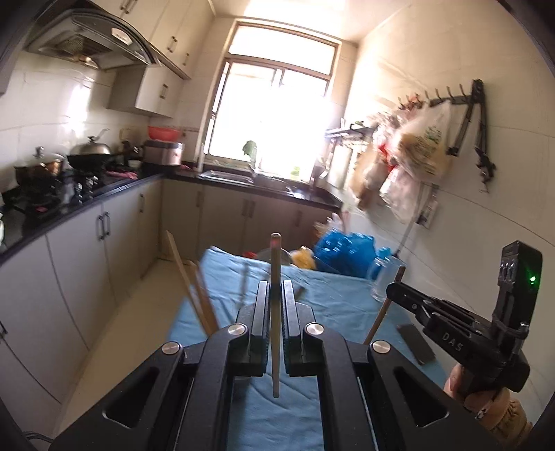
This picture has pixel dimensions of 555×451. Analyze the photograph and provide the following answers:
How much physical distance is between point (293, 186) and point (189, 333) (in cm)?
186.8

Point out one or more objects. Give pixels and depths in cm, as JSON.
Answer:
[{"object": "wooden chopstick", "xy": [274, 264], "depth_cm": 12.7}]

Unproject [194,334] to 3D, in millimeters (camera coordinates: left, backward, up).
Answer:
(167, -382, -211)

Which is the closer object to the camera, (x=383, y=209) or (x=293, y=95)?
(x=383, y=209)

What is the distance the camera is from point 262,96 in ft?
6.151

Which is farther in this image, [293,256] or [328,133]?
[328,133]

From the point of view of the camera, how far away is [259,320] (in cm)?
8.6

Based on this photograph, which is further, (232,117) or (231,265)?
(232,117)

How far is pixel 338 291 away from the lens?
67.8 centimetres

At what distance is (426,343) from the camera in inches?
18.30

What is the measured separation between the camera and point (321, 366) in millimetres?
65

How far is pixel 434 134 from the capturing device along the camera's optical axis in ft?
1.840

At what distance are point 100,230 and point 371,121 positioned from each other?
5.209 feet

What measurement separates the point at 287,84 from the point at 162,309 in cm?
234.3

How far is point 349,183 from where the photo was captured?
4.514 ft

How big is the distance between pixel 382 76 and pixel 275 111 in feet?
3.739

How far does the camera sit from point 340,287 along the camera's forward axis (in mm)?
705

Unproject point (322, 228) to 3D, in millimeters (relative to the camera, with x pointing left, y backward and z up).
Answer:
(-328, -1475, 28)
